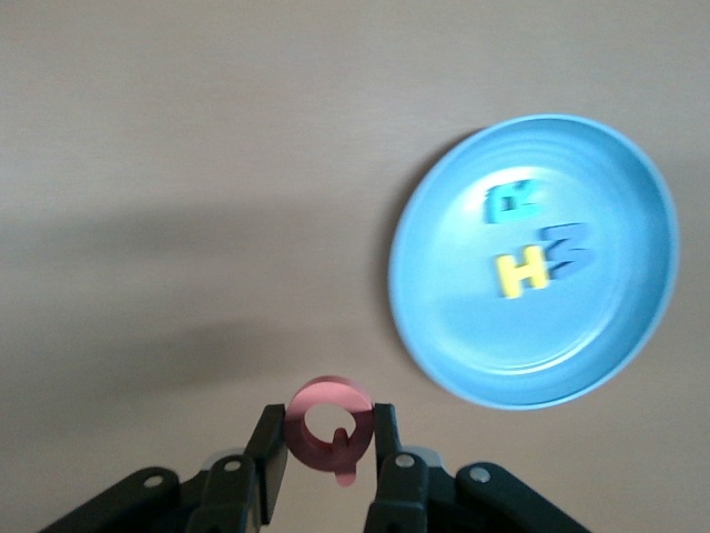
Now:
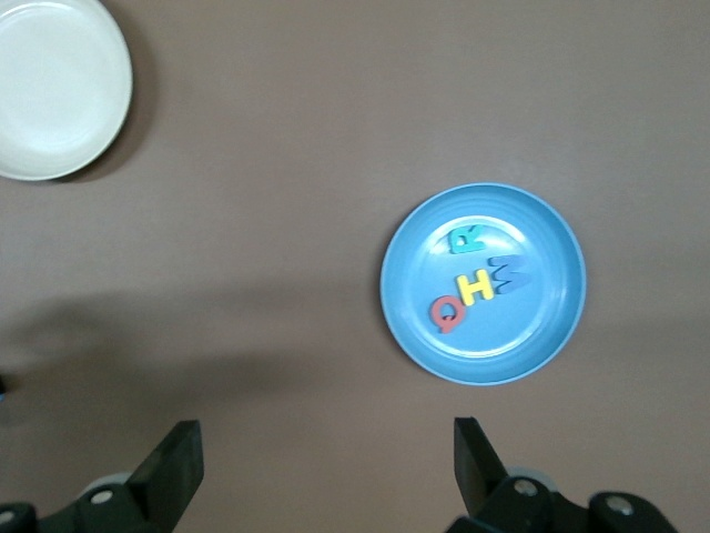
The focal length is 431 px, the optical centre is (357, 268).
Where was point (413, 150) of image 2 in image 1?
[434, 59]
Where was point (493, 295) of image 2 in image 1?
[546, 283]
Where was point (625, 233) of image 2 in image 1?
out of view
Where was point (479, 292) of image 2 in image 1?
[528, 279]
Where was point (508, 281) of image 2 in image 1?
[568, 261]
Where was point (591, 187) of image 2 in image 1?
[687, 122]
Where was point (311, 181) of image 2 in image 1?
[271, 108]
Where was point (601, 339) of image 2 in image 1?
[677, 334]
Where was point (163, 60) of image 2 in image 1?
out of view
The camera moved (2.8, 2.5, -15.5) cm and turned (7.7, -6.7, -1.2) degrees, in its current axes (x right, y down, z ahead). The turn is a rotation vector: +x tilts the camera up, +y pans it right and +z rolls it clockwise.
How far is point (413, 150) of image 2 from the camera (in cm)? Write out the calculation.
Match in image 1: (434, 59)
Lens distortion: small
With the camera's turn undone = (434, 59) rotated by (-7.7, 6.7, 1.2) degrees = (485, 124)
Disparity in x = 485 − 413 = 72 px
Pixels from centre = 485 − 357 = 128 px
Depth = (focal length × move right − pixels from centre × move ahead) ÷ disparity = (431 × 2.8 − 128 × (-15.5)) ÷ 72 = (1206.8 − (-1984)) ÷ 72 = 3190.8 ÷ 72 = 44.3 cm
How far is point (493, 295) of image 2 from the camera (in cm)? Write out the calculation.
Match in image 1: (546, 283)
Lens distortion: small
With the camera's turn undone = (546, 283) rotated by (-7.7, 6.7, 1.2) degrees = (612, 349)
Disparity in x = 612 − 493 = 119 px
Pixels from centre = 612 − 357 = 255 px
Depth = (focal length × move right − pixels from centre × move ahead) ÷ disparity = (431 × 2.8 − 255 × (-15.5)) ÷ 119 = (1206.8 − (-3952.5)) ÷ 119 = 5159.3 ÷ 119 = 43.4 cm
